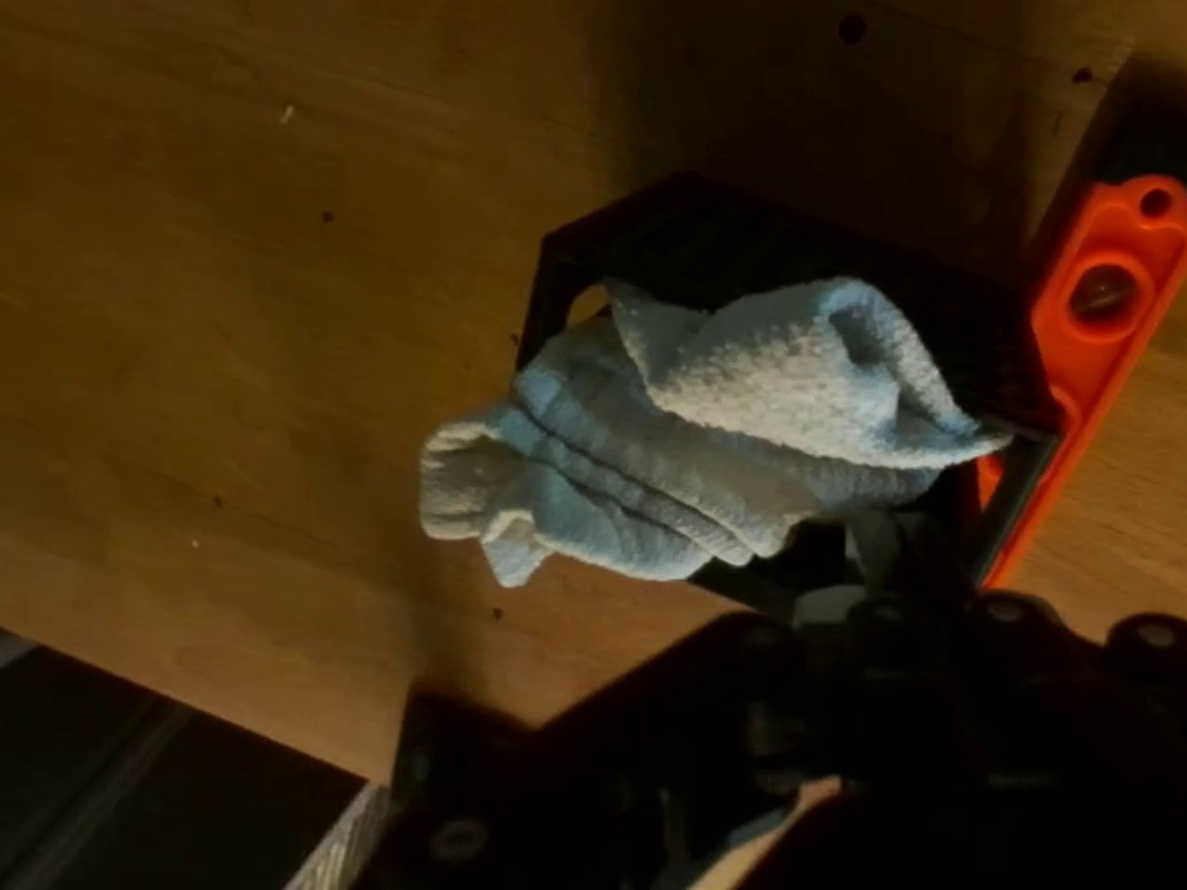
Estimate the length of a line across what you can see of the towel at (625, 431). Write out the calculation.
Actual size ≈ 13.3 cm
Endpoints: (429, 439), (973, 418)
Size in pixels = √((973 - 429)² + (439 - 418)²) = 544 px
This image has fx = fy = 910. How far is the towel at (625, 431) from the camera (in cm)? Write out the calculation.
Depth = focal length × actual size / size in pixels = 910 × 13.3 / 544 = 22.2 cm
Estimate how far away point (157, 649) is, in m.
0.518
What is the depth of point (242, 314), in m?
0.413
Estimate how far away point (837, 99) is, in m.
0.317
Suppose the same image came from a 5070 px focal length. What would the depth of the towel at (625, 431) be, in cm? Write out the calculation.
Depth = focal length × actual size / size in pixels = 5070 × 13.3 / 544 = 124.0 cm
